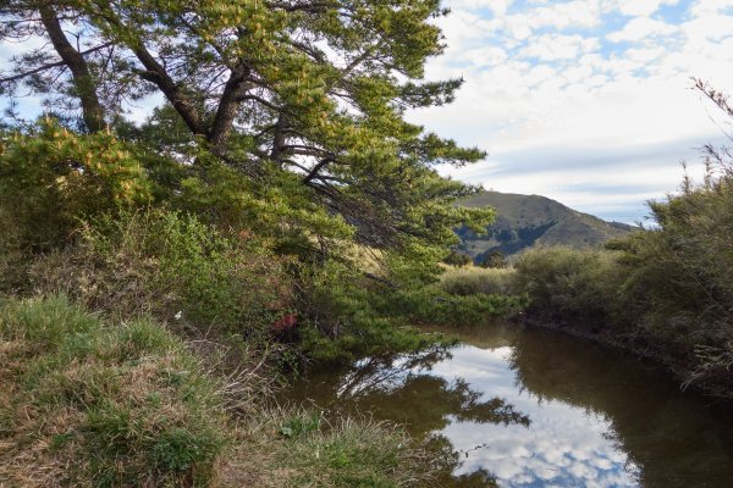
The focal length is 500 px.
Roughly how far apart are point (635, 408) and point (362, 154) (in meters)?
7.62

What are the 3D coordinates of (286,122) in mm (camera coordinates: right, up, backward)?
(-1982, 3011, -12266)

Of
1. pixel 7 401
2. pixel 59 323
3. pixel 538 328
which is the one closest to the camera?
pixel 7 401

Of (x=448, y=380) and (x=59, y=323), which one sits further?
(x=448, y=380)

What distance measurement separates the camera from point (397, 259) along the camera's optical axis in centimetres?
1121

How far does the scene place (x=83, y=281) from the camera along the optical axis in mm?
6590

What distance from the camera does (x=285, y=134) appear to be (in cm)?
1344

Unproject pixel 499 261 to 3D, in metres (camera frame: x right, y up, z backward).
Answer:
(8.86, -1.18, -33.09)

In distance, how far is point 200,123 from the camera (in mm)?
11852

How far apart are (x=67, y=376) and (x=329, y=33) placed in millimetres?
9538

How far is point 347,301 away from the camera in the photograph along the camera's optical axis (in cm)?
976

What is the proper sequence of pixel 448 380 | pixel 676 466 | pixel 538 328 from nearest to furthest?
pixel 676 466 < pixel 448 380 < pixel 538 328

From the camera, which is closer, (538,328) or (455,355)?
(455,355)

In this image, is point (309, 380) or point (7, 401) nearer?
point (7, 401)

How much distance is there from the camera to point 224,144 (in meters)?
10.9

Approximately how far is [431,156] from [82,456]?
1057 centimetres

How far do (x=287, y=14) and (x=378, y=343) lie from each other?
6.89m

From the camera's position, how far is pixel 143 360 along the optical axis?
15.3 feet

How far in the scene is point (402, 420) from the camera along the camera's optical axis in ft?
29.2

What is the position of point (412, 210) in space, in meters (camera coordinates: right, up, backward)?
(1.02, 0.75, -11.02)

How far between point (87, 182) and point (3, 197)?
1172mm

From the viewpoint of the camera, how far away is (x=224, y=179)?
9.05 m

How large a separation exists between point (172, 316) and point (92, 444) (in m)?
3.48
